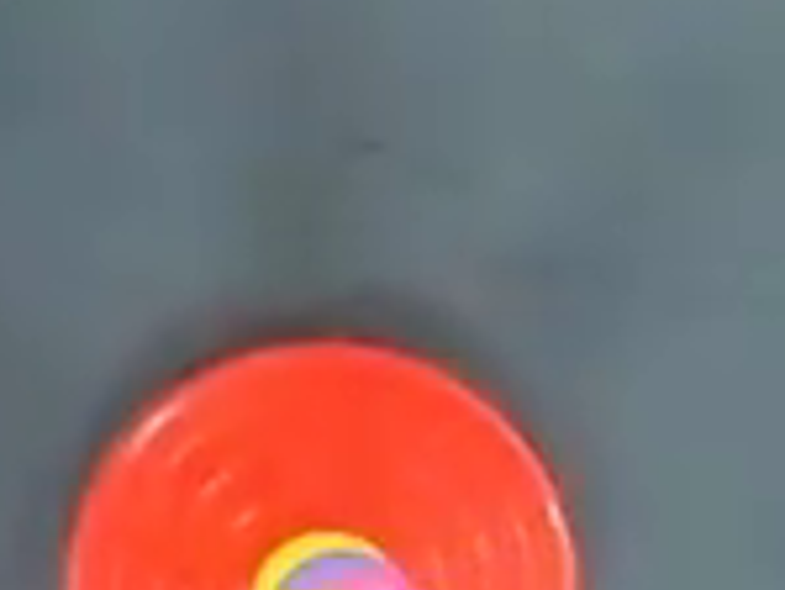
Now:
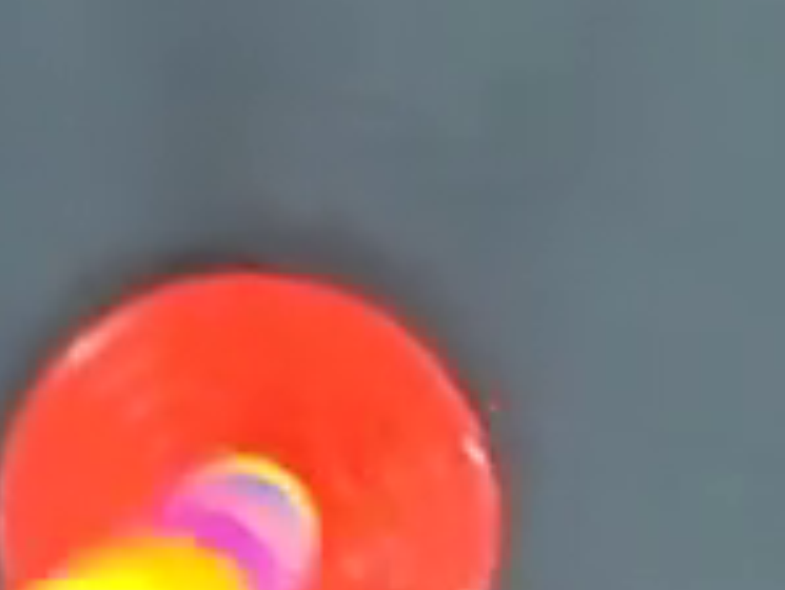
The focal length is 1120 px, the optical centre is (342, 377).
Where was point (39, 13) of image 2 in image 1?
[126, 47]
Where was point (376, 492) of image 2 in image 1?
[460, 568]
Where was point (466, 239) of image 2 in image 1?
[550, 320]
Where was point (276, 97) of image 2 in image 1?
[370, 160]
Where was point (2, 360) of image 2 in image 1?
[67, 410]
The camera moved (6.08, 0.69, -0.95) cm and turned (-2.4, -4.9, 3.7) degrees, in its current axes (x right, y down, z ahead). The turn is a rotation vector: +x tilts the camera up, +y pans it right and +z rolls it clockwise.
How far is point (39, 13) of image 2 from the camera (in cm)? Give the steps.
In image 1: (126, 47)
Lens distortion: too large to triangulate
Depth by eye ≈ 39.3 cm
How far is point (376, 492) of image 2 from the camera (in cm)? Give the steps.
In image 1: (460, 568)
Lens distortion: small
With the camera's turn undone = (460, 568) rotated by (2.4, 4.9, -3.7) degrees = (568, 511)
Disparity in x = 568 − 376 = 192 px
Pixels from centre = 568 − 342 = 226 px
Depth = (focal length × move right − pixels from centre × move ahead) / disparity = (1120 × 6.08 − 226 × (-0.95)) / 192 = (6809.6 − (-214.7)) / 192 = 7024.3 / 192 = 36.6 cm
